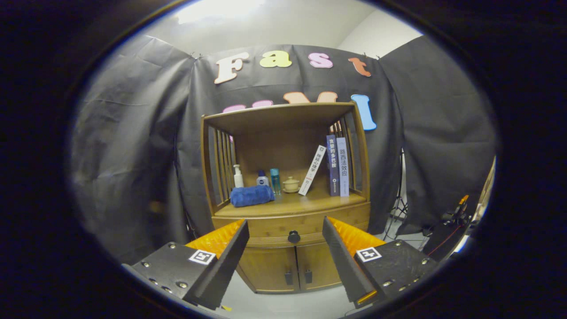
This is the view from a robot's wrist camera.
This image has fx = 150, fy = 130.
the drawer at <283, 226> or the wooden cabinet at <285, 195> farther away: wooden cabinet
the white book at <312, 170> distance from viewpoint (cm): 63
the countertop at <306, 204> z distance from camera (cm): 51
the point at <284, 119> range from camera (cm): 59
camera depth of the white pump bottle at <238, 176> (cm): 70
measured depth of the slim light-blue bottle at <275, 180> (cm): 71
